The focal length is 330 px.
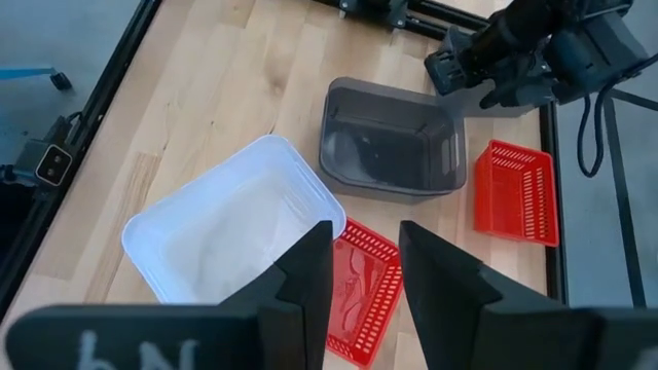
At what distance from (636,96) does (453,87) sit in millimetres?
2340

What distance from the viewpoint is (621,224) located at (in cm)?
159.9

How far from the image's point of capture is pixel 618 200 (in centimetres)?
165.3

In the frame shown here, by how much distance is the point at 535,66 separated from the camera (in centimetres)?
39.0

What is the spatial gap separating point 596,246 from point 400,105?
1.58 metres

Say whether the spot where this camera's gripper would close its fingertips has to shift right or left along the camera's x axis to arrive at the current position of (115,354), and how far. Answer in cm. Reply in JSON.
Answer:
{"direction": "left", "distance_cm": 3.4}

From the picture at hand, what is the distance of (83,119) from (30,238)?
17.0 centimetres

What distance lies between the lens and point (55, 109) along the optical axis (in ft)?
4.42

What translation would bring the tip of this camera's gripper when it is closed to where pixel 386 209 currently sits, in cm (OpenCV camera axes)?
(7.7, 2.1, 40.7)

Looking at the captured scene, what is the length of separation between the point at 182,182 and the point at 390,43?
446 mm

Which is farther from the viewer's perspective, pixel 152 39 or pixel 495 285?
pixel 152 39

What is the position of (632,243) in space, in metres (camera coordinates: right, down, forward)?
(1.443, 0.283, 1.569)

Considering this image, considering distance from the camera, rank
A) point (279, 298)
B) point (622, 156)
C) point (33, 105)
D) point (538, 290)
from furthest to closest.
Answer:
point (622, 156) > point (33, 105) > point (538, 290) > point (279, 298)

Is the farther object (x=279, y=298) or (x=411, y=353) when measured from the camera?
(x=411, y=353)

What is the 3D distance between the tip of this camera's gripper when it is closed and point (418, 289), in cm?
2.8

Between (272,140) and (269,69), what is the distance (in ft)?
0.76

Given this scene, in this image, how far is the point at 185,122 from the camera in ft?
1.65

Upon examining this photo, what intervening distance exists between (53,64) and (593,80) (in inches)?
72.84

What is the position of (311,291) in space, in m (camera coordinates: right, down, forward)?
(-0.004, 0.023, 0.071)

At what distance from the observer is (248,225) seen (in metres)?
0.47

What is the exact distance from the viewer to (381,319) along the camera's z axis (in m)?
0.41

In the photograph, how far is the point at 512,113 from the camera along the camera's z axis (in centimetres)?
61.4

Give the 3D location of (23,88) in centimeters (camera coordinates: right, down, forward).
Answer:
(-125.4, -38.8, 135.2)

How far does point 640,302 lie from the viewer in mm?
1488

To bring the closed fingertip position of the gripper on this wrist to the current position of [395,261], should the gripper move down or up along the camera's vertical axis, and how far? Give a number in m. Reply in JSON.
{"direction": "down", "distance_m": 0.091}

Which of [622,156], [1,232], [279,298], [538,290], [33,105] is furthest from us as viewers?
[622,156]

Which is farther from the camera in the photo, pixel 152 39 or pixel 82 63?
pixel 82 63
